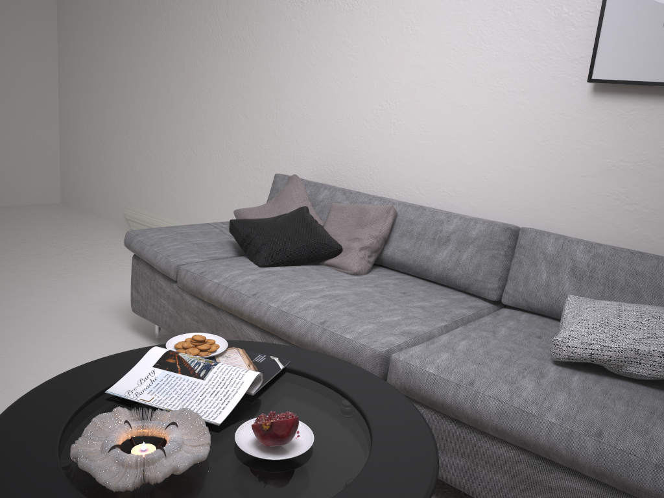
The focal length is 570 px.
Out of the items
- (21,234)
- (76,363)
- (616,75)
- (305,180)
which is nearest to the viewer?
(616,75)

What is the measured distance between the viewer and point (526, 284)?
2.27 m

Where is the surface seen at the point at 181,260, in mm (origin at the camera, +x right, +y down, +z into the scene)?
(-747, 46, 2471)

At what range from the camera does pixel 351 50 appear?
124 inches

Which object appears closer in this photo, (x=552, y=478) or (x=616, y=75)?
(x=552, y=478)

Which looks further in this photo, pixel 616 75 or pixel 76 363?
pixel 76 363

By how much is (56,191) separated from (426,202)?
164 inches

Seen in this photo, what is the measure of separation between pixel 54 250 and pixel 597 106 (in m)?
3.55

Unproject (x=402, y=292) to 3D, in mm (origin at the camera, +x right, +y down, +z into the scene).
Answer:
(193, 173, 2338)

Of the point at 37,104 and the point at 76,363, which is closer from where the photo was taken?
the point at 76,363

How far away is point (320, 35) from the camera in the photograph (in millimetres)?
3278

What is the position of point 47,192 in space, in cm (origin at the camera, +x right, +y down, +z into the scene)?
(-294, -55, 548)

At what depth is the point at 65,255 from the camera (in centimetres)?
393

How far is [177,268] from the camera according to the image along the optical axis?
244cm

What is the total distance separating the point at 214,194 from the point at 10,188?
2.44 m

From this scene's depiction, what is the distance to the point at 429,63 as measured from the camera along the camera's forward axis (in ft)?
9.36

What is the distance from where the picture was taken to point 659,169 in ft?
7.42

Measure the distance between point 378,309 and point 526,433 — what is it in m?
0.75

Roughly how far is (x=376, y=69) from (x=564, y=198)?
122 cm

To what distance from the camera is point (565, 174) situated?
8.20 ft

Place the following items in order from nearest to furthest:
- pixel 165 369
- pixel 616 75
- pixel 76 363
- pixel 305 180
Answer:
pixel 165 369
pixel 616 75
pixel 76 363
pixel 305 180

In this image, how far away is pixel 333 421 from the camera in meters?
1.33

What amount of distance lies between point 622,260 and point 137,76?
386cm
